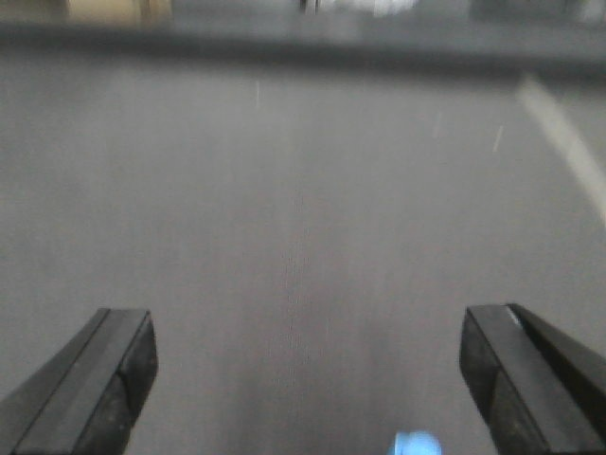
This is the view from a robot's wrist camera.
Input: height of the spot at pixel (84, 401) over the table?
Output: 33.7 cm
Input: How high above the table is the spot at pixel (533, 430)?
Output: 34.0 cm
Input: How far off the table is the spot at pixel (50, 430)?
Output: 34.0 cm
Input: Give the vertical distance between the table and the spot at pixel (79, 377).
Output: 33.5 cm
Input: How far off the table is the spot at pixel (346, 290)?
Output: 0.0 cm
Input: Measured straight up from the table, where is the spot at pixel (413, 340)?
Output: 0.0 cm
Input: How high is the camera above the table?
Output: 41.6 cm
